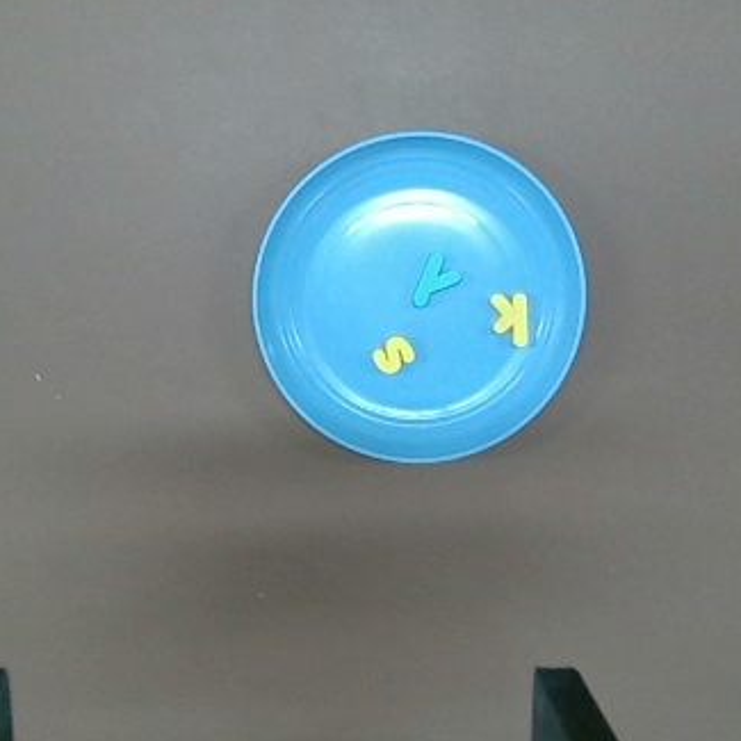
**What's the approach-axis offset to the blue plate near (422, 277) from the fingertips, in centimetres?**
38.2 centimetres

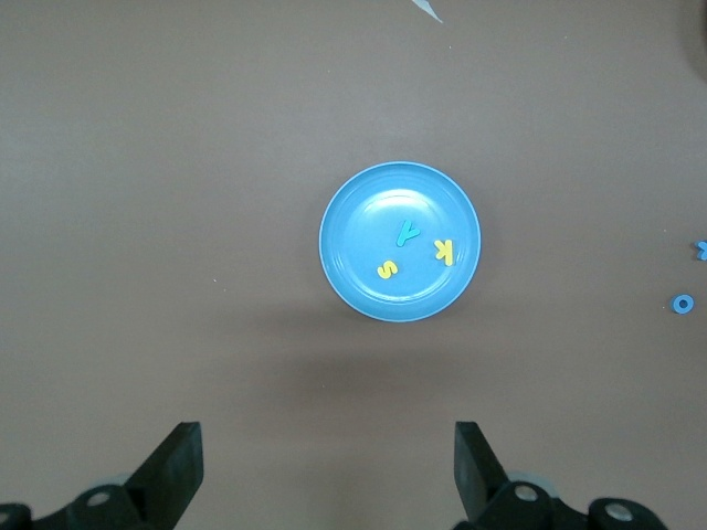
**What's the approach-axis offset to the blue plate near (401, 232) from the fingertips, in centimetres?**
38.3 centimetres

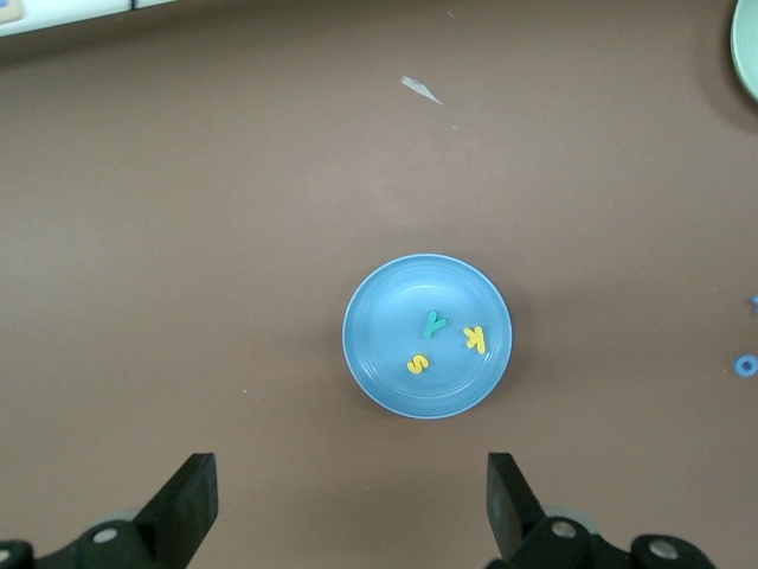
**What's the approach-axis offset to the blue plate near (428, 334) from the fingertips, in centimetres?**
38.6 centimetres

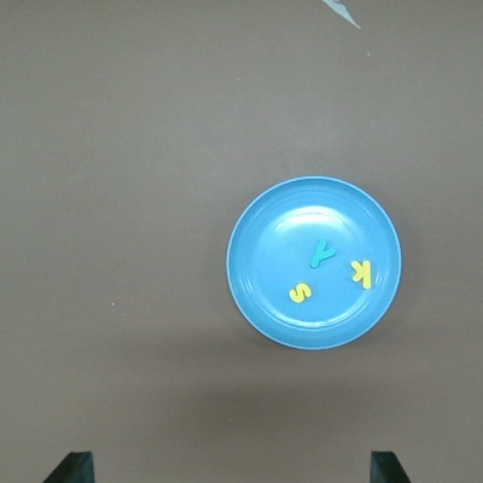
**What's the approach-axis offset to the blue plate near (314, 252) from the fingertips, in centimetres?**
38.9 centimetres

